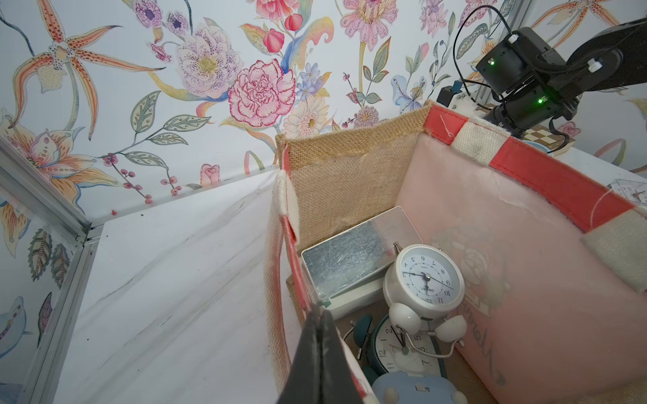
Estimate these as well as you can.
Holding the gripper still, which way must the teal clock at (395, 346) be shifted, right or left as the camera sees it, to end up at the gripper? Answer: left
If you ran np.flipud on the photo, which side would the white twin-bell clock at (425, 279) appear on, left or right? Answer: right
